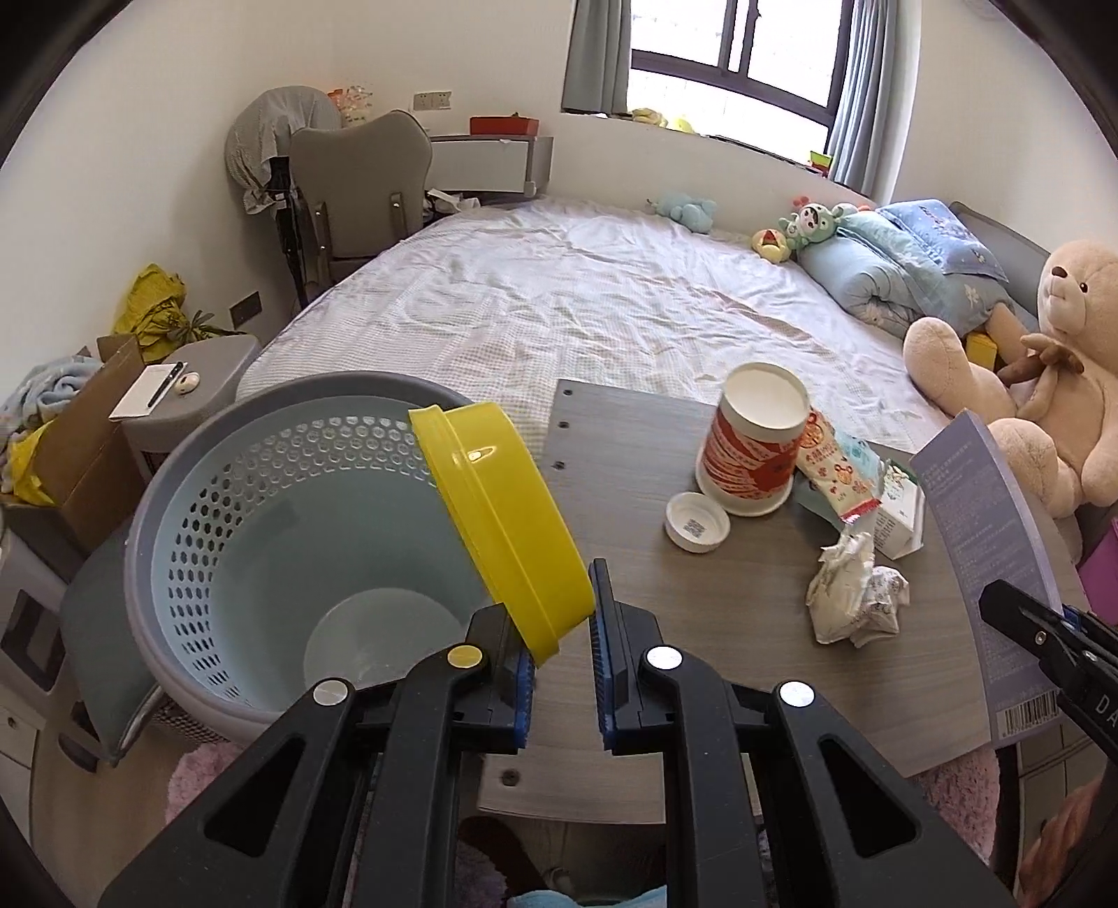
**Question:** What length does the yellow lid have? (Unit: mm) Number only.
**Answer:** 52

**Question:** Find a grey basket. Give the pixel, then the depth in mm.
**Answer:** x=210, y=448, 237 mm

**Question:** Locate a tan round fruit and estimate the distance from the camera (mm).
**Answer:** Tan round fruit not visible

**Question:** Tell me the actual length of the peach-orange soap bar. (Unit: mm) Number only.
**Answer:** Not visible

